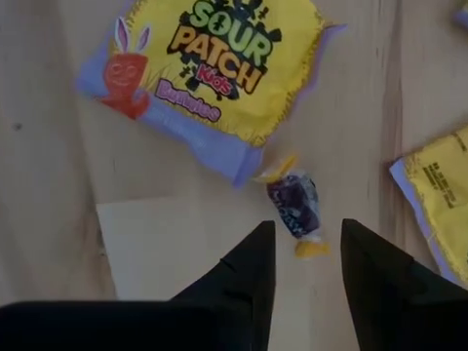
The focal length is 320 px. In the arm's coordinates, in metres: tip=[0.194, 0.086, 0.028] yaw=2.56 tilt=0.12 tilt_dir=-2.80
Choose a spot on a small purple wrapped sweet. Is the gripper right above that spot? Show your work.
Small purple wrapped sweet: at (293, 203)
Spot straight below the gripper: (291, 204)
Error right in the image: about 0.002 m
Error up in the image: about 0.001 m
Image right, in the arm's axes = (cos(yaw), sin(yaw)) = (cos(2.56), sin(2.56)) = (-0.836, 0.549)
Image up, in the arm's axes = (-sin(yaw), cos(yaw)) = (-0.549, -0.836)
Move = error right * image right + error up * image up = 0.002 * (-0.836, 0.549) + 0.001 * (-0.549, -0.836) = (-0.002, 0.000) m
Goal = tip + move = (0.194, 0.086) + (-0.002, 0.000) = (0.192, 0.086) m
Distance to move = sqrt((-0.002)^2 + 0.000^2) = 0.002 m
Lined up (within 0.02 m)? 0.002 < 0.02, so yes
